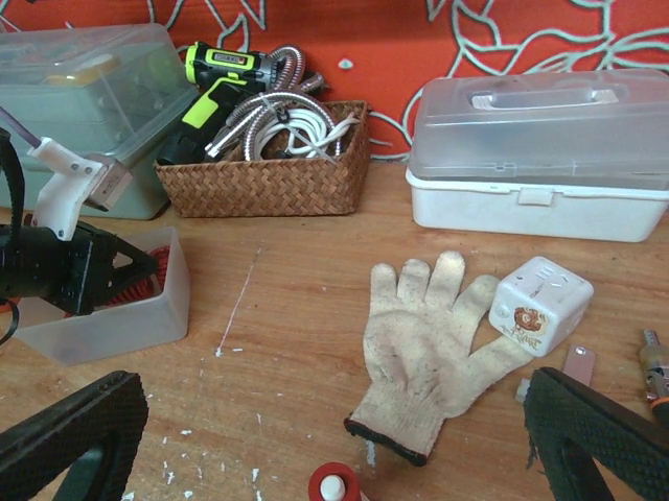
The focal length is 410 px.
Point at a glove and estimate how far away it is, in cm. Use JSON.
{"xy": [425, 376], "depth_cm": 33.9}
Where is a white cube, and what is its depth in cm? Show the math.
Location: (541, 300)
Edges: (501, 282), (575, 327)
Size in the image = sqrt((575 - 501)^2 + (327 - 282)^2) = 87 px
True size: about 7.5 cm
Depth = focal length * true size / size in the image = 410 * 7.5 / 87 = 35.3 cm
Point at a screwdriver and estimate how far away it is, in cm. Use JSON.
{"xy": [653, 355], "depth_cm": 32.3}
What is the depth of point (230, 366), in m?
0.383
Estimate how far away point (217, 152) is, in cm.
51.7
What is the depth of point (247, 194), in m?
0.517
